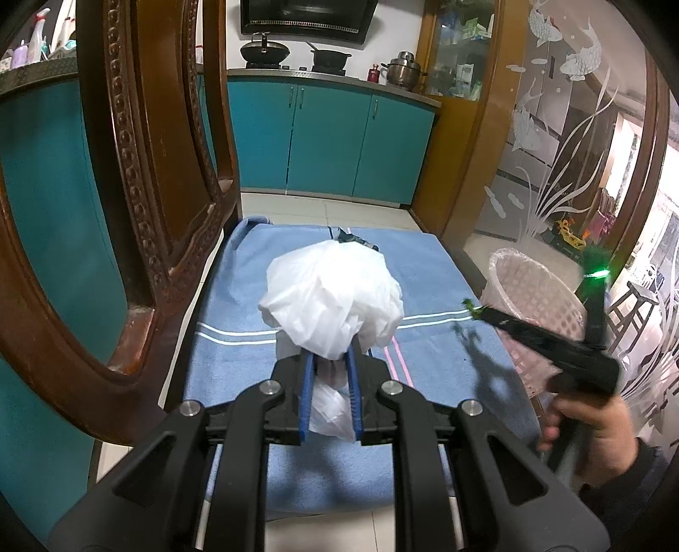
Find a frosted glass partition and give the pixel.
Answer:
[565,140]

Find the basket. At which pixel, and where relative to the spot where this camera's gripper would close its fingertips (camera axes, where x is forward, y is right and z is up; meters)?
(535,297), offset (0.290, 0.430, -0.013)

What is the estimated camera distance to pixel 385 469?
6.87 inches

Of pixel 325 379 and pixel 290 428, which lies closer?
pixel 290 428

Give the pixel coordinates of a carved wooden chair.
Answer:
(140, 178)

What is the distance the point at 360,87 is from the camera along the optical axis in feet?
3.81

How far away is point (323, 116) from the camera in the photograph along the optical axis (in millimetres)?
1264

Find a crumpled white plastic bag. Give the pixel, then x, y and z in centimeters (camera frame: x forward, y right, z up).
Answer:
(333,295), at (10.0, 0.1, -0.8)

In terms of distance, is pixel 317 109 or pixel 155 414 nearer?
pixel 155 414

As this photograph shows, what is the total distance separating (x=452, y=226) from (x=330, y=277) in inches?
51.78

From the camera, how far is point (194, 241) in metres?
0.23

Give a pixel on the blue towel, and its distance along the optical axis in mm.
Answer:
(433, 263), 430 mm

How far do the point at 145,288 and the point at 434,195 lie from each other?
60.19 inches

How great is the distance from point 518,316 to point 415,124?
4.711ft

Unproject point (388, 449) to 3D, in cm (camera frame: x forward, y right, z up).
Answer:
(19.0, 5.2, -15.5)

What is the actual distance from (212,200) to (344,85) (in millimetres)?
1293

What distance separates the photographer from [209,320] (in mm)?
265

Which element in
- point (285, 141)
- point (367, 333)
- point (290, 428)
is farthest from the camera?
point (285, 141)

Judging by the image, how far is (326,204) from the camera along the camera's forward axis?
1556 millimetres

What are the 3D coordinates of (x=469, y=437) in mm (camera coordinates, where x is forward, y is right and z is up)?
(51, 36, -42)

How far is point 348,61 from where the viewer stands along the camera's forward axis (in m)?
1.39

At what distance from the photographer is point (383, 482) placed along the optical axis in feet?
0.54
